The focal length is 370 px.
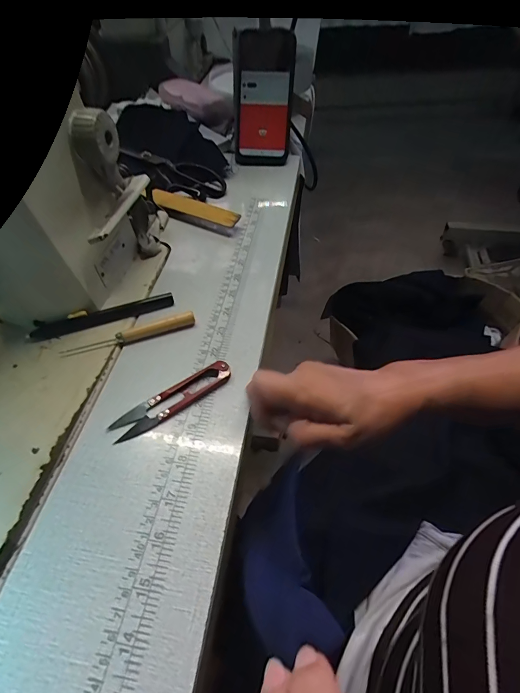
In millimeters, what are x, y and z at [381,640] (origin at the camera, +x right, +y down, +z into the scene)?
(104, 251, 314)

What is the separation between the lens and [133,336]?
0.332 metres

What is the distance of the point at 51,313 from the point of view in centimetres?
33.3

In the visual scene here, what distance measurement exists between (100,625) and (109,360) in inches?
7.55

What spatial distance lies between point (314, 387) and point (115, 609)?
175 mm

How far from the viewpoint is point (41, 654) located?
0.197 m

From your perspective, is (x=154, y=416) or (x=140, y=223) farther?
(x=140, y=223)

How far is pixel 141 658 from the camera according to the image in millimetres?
195

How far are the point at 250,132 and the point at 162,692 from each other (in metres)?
0.597

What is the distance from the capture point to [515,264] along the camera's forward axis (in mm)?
1309

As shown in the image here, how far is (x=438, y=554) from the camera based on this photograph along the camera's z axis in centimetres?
35.7

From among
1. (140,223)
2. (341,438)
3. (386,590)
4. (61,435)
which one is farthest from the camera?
(140,223)

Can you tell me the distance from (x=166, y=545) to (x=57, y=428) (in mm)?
127

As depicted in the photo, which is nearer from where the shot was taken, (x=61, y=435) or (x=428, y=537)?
(x=61, y=435)

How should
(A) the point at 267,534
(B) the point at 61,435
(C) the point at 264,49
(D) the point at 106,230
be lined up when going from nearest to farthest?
1. (A) the point at 267,534
2. (B) the point at 61,435
3. (D) the point at 106,230
4. (C) the point at 264,49

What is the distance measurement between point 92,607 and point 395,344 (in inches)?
28.18

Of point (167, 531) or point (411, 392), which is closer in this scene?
point (167, 531)

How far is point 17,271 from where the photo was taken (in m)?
0.310

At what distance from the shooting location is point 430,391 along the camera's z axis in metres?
0.268

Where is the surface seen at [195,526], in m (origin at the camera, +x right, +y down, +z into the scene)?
(-0.041, 0.115, 0.236)

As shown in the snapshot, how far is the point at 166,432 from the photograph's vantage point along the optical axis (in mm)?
278

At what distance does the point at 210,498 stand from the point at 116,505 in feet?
0.208

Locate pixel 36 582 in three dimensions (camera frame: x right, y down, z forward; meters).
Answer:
(-0.133, 0.141, 0.219)
